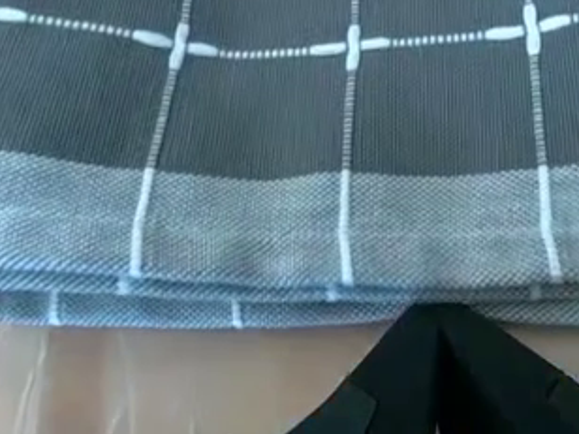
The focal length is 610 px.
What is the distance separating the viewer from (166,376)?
0.110 m

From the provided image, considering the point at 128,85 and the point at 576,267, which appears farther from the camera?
the point at 128,85

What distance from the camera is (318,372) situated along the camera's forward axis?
106mm

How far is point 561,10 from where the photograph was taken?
0.359ft

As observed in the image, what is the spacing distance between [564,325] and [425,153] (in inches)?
1.53

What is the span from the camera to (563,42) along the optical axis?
107 mm

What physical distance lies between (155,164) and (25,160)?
0.020 m

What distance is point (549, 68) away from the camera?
0.107 metres

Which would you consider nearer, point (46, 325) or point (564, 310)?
point (564, 310)

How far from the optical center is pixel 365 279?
100 millimetres

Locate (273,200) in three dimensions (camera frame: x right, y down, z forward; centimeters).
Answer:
(-0.2, -0.3, 10.9)

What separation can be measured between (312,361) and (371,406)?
0.043m

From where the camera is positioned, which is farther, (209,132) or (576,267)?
(209,132)

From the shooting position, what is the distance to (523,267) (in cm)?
9.5

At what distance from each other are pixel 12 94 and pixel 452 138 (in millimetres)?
76

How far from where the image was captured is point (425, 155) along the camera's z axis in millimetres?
108

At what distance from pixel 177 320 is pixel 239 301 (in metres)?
0.012

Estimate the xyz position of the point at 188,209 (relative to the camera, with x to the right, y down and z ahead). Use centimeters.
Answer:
(-1.7, -0.1, 10.9)

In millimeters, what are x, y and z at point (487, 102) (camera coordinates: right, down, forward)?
(37, -21, 109)

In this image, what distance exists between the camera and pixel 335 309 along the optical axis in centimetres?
10.6

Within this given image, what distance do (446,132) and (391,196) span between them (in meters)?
0.016
